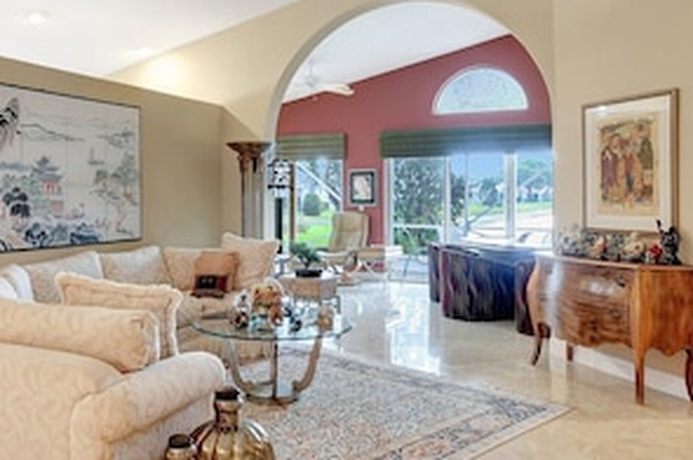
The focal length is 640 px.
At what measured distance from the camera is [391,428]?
374cm

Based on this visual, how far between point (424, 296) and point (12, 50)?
5.62 m

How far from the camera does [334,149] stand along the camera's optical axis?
35.5 feet

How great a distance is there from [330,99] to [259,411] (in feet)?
25.1

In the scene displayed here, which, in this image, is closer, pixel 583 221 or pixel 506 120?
pixel 583 221

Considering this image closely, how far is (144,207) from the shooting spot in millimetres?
5651

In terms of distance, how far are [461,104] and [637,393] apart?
616 cm

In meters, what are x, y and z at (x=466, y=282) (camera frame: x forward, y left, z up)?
(6.91, -1.21, -0.52)

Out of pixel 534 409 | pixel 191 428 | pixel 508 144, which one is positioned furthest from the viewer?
pixel 508 144

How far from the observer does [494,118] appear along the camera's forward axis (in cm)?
946

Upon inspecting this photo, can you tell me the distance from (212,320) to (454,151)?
6.38 m

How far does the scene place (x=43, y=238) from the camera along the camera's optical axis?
15.2 feet

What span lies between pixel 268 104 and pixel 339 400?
335 centimetres

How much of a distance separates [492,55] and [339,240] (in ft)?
11.6

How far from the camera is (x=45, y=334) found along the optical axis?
2.57 meters

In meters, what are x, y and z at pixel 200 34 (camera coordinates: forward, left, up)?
(6.71, 1.62, 2.17)

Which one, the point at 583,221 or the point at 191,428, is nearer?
the point at 191,428

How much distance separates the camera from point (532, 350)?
5599 millimetres

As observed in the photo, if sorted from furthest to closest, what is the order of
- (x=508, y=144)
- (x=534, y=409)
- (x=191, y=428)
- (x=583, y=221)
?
1. (x=508, y=144)
2. (x=583, y=221)
3. (x=534, y=409)
4. (x=191, y=428)

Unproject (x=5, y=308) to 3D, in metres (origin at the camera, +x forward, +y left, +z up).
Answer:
(2.66, 1.49, -0.34)

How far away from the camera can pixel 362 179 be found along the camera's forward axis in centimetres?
1064

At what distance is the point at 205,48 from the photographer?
22.4ft
